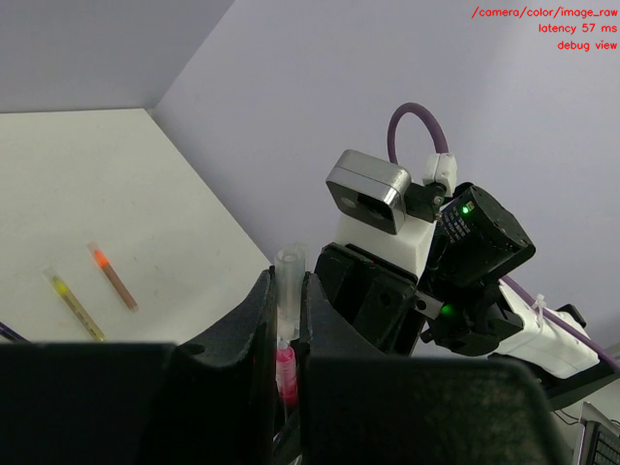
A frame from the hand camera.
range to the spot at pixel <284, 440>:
193 millimeters
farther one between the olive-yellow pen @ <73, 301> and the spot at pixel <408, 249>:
the olive-yellow pen @ <73, 301>
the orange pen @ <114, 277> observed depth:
552 millimeters
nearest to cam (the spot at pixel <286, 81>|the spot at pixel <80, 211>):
the spot at pixel <80, 211>
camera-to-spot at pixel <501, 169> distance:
698 millimeters
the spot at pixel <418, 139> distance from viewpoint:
726 millimeters
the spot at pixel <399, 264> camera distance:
225 millimeters
